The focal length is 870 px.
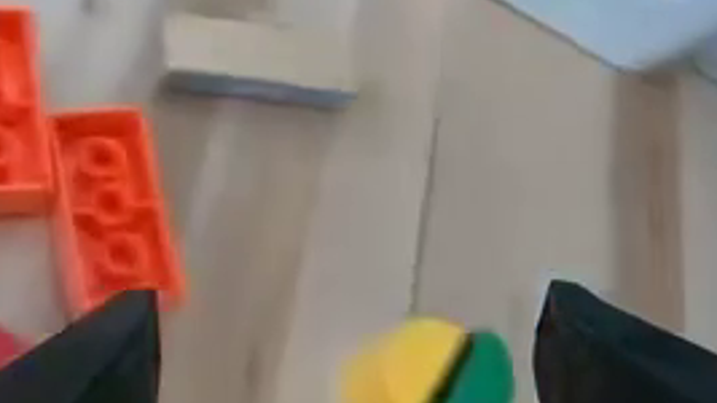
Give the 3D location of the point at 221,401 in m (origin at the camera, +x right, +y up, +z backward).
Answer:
(-0.044, -0.064, -0.276)

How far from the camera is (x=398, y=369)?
279 millimetres

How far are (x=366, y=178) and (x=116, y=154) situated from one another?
10.7 centimetres

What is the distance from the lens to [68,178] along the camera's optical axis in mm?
260

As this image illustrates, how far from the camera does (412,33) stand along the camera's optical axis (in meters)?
0.38

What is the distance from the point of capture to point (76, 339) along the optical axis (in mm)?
87

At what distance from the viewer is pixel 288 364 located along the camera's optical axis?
29.3 centimetres

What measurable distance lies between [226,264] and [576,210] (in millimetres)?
167

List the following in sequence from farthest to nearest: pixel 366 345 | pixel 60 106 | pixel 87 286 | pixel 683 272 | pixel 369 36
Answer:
pixel 683 272 > pixel 369 36 > pixel 366 345 > pixel 60 106 > pixel 87 286

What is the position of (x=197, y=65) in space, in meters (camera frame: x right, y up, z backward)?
(-0.058, 0.048, -0.304)

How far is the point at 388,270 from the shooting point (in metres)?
0.33

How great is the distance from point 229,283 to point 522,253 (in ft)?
0.42

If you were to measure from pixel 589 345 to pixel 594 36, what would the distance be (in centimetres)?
35.4

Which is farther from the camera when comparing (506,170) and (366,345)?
(506,170)

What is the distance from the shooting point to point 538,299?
1.173ft

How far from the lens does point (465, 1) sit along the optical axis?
408mm

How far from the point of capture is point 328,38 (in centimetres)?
33.8

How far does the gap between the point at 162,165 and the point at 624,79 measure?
248 millimetres

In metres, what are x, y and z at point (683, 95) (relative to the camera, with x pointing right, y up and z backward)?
(0.163, 0.054, -0.459)

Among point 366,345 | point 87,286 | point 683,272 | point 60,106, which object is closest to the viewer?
point 87,286

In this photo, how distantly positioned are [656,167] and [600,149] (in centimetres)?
3.3

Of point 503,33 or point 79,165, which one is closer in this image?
point 79,165
